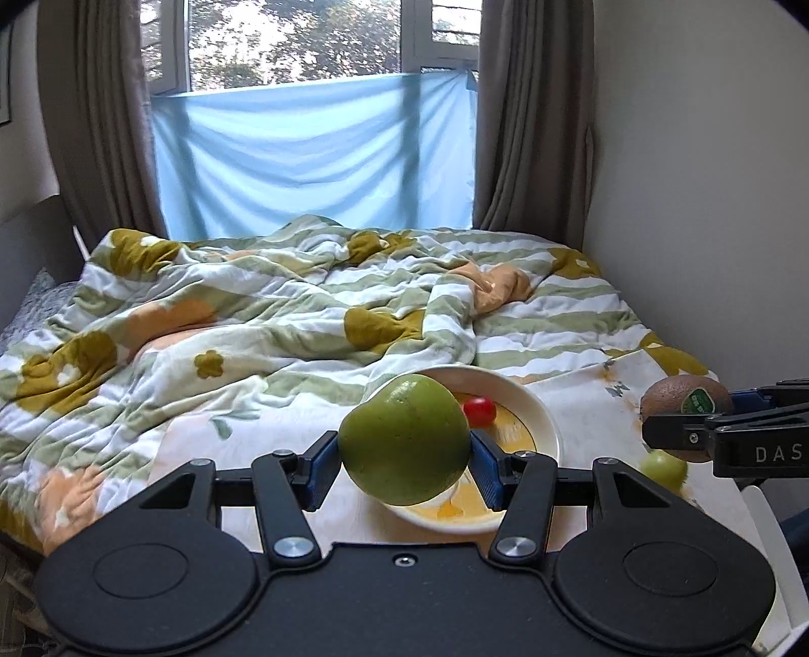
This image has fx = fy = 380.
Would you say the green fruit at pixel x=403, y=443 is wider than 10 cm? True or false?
false

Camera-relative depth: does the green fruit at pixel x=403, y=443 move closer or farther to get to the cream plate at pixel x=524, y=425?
farther

